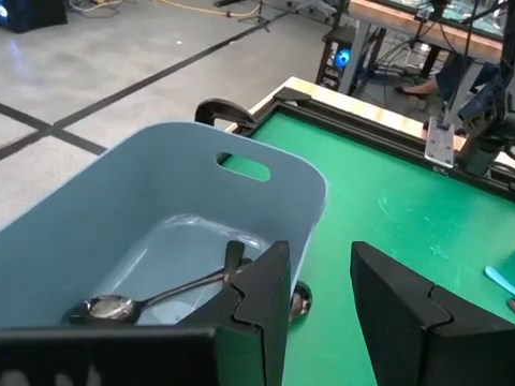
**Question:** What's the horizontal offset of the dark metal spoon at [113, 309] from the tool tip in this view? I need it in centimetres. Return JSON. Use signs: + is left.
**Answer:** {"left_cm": 15.7}

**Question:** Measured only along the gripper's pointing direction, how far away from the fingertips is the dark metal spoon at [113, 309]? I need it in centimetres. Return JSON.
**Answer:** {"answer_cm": 14.0}

